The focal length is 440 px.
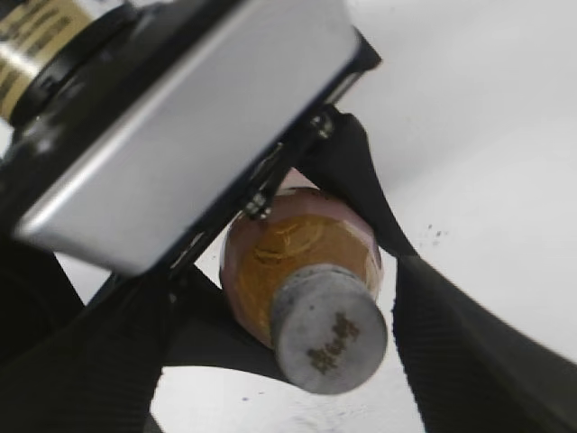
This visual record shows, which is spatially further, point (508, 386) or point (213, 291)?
point (213, 291)

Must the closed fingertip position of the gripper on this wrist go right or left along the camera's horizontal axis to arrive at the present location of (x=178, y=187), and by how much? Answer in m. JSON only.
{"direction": "left", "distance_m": 0.019}

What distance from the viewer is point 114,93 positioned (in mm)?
74

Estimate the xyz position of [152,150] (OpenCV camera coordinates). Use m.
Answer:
(-0.024, -0.008, 0.076)

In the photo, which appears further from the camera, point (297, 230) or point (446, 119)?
point (446, 119)

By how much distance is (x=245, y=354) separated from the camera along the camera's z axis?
0.549 ft

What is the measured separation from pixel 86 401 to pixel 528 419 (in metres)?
0.065

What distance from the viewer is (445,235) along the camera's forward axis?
34.7 centimetres

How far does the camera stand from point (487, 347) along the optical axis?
0.077 metres

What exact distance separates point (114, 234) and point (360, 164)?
109 millimetres

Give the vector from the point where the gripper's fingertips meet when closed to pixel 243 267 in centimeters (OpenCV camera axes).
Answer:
(-1.5, -0.2, 3.4)

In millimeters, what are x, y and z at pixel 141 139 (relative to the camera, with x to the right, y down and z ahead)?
(-25, -10, 74)

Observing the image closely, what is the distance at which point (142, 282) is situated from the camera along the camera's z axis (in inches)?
3.96

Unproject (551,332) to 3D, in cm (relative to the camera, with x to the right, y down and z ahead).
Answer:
(21.6, 11.0, 37.0)

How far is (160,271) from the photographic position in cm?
10.7

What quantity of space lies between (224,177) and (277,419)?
31.9 centimetres

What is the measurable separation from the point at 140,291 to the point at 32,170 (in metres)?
0.035

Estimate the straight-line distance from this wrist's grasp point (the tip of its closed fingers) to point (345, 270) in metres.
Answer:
0.020

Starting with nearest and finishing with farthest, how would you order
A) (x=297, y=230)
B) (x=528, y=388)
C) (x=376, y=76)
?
1. (x=528, y=388)
2. (x=297, y=230)
3. (x=376, y=76)

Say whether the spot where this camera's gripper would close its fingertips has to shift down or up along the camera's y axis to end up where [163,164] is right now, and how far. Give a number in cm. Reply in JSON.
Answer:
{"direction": "up", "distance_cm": 3.2}

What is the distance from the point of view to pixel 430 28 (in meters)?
0.319

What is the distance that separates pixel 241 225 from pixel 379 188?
2.24 inches

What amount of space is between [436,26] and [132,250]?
0.995ft

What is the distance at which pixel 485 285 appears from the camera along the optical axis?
357mm

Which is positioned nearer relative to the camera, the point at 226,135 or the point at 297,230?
the point at 226,135

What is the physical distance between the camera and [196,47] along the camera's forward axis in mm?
74

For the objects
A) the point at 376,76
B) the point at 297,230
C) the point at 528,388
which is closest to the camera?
the point at 528,388
